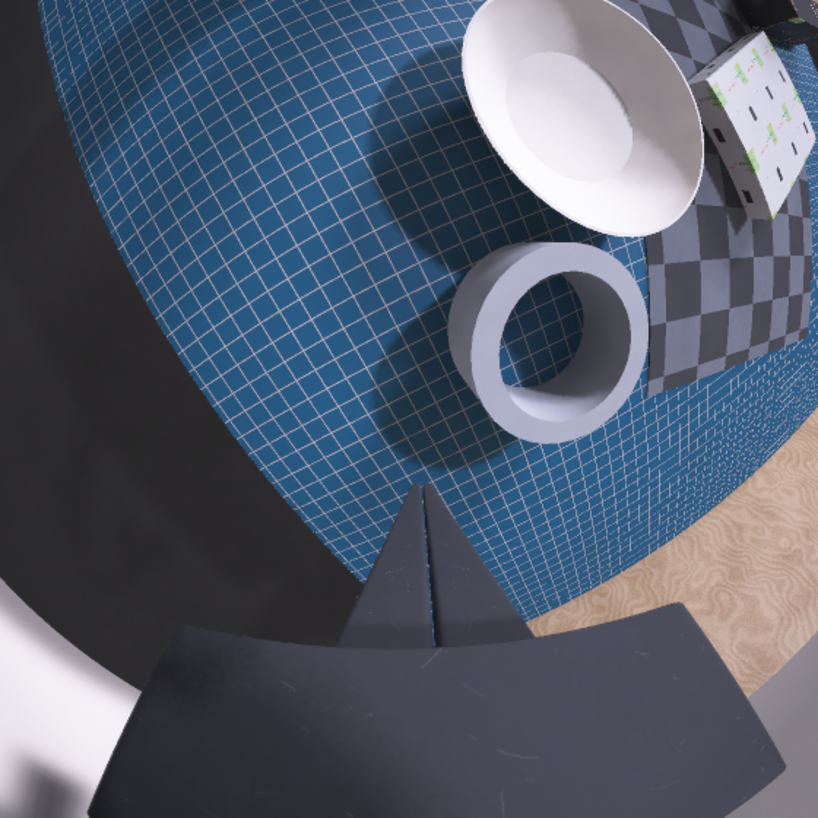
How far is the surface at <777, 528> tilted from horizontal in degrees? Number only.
90
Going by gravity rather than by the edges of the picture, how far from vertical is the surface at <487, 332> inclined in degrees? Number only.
90
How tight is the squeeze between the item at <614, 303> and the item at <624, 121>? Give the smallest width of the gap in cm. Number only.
0.9
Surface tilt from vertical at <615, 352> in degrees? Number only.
0
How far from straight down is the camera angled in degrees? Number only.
25
